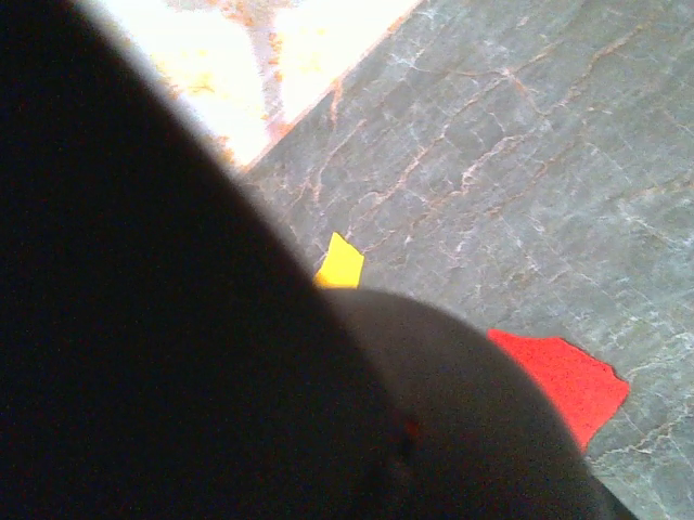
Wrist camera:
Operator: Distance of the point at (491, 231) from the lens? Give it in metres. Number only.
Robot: 0.228
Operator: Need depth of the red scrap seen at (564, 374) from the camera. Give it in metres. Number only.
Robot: 0.187
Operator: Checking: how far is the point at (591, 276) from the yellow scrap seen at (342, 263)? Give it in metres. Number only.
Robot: 0.164
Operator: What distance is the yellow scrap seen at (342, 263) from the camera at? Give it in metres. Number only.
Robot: 0.306
